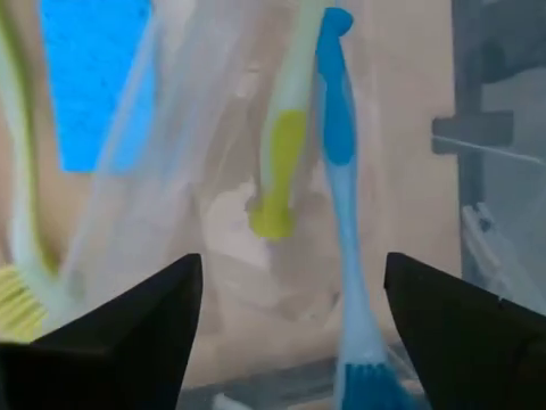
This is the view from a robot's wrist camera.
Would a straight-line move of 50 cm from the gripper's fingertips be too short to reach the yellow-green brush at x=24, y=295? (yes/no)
no

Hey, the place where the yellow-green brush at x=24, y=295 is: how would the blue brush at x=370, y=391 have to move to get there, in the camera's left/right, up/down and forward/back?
20.2 cm to the left / 3.0 cm up / 6.1 cm forward

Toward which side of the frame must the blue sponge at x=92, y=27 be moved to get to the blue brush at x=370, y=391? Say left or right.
right

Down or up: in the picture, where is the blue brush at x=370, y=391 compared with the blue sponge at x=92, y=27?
down

